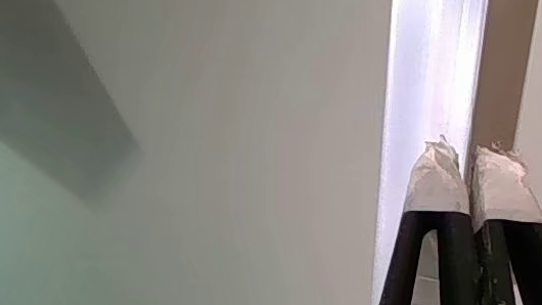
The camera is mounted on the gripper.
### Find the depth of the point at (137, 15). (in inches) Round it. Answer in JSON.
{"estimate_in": 18}

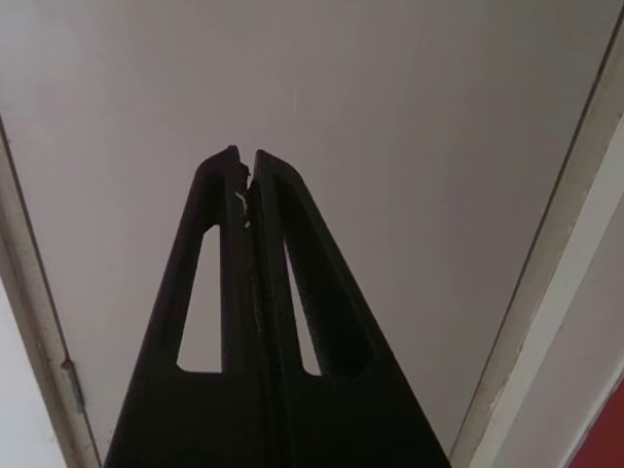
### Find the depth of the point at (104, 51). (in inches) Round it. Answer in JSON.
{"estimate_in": 20}

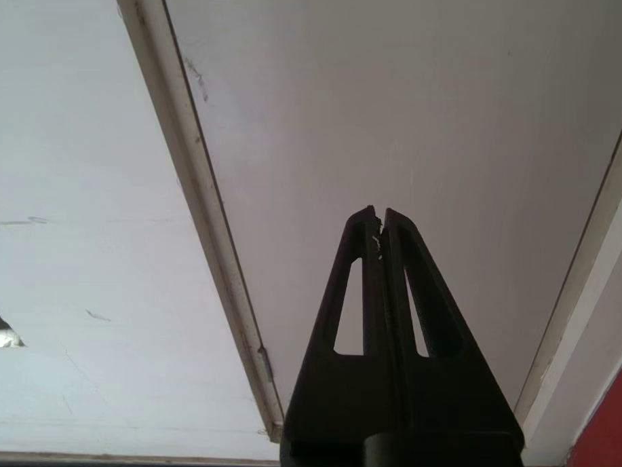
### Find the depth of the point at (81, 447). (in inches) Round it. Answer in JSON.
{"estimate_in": 45}

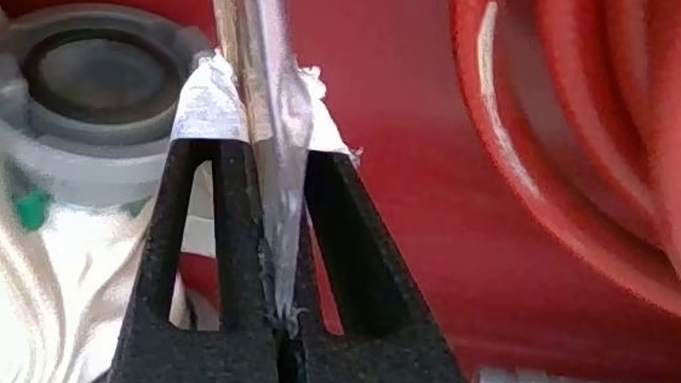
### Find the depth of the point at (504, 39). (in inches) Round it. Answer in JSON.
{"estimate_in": 12}

